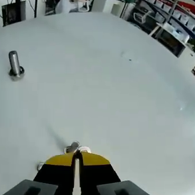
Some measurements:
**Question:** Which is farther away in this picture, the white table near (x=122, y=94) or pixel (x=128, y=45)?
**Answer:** pixel (x=128, y=45)

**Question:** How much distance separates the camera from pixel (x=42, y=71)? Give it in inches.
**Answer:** 10.0 inches

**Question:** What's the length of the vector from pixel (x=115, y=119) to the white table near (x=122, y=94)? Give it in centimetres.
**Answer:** 7.6 centimetres

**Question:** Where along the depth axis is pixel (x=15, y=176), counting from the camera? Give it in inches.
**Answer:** 4.7 inches

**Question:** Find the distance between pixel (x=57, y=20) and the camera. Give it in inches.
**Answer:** 18.5 inches

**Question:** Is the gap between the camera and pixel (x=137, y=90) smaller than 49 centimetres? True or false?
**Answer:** true

